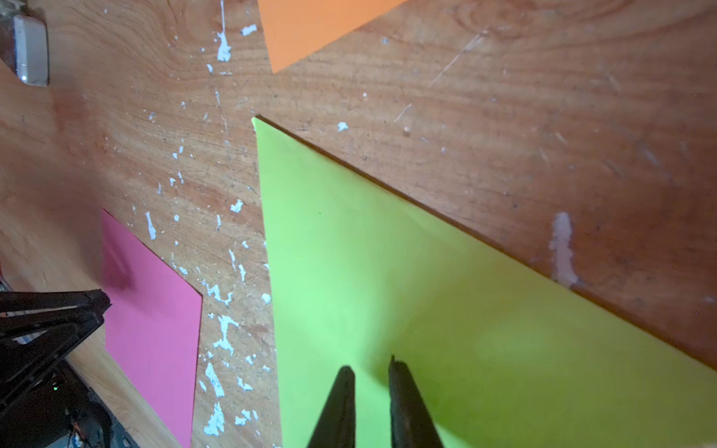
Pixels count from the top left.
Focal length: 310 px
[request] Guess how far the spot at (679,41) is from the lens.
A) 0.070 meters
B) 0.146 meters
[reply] A) 0.070 meters
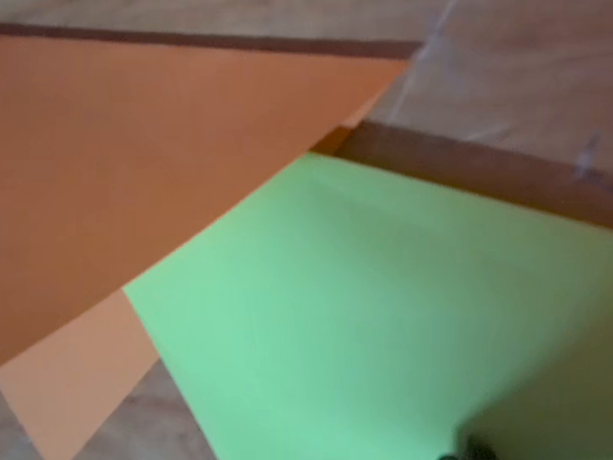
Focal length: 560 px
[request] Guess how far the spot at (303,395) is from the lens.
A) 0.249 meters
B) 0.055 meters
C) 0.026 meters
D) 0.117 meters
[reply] D) 0.117 meters
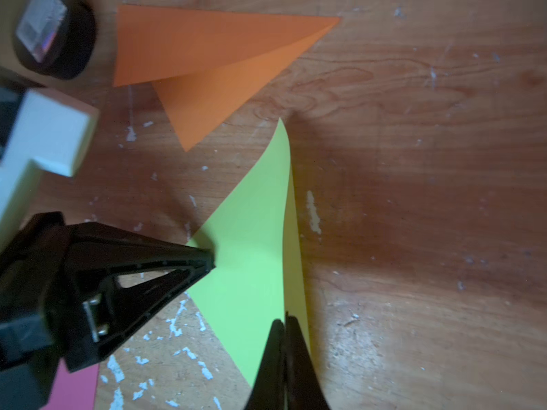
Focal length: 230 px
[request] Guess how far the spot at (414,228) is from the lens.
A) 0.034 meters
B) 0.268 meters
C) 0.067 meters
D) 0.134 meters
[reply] D) 0.134 meters
